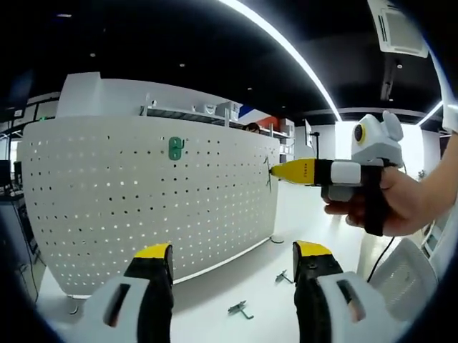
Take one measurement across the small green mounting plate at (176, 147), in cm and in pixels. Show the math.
True size ≈ 4.5 cm
Edges: (176, 136), (176, 160)
Apparent size = 160 - 136 = 24 px
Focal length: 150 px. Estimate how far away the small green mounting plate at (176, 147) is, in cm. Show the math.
Distance from the camera = focal length × true size / apparent size = 150 × 4.5 / 24 = 28.1 cm
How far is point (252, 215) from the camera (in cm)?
44.4
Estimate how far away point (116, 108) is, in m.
1.827
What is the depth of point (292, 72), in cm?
236.6
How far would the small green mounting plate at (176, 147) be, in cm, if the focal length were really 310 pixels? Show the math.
Distance from the camera = focal length × true size / apparent size = 310 × 4.5 / 24 = 58.1 cm
